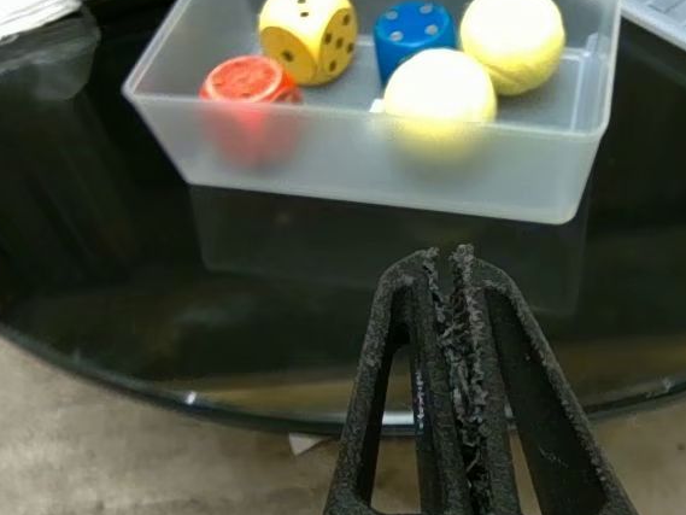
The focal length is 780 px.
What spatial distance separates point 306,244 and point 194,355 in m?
0.090

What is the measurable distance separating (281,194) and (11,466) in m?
0.564

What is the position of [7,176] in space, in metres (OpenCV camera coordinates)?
(-0.218, -0.052, 0.519)

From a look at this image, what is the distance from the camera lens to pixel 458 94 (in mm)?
410

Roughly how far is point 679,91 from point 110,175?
1.186 ft

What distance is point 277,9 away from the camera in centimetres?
50.2

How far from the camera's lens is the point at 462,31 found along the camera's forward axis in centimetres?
46.3

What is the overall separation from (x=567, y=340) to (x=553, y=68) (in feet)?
0.553

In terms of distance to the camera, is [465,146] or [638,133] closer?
[465,146]

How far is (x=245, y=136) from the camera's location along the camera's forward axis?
1.430 ft

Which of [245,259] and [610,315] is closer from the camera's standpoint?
[610,315]

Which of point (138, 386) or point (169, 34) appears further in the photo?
point (169, 34)

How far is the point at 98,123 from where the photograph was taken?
0.541 metres

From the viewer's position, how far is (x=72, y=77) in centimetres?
57.5

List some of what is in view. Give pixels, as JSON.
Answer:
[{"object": "clear box", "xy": [380, 173]}]

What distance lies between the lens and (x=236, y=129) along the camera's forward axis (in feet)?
1.416

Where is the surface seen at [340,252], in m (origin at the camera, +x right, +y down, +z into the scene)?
(-0.002, -0.003, 0.442)

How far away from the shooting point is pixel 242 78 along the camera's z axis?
46.4 centimetres
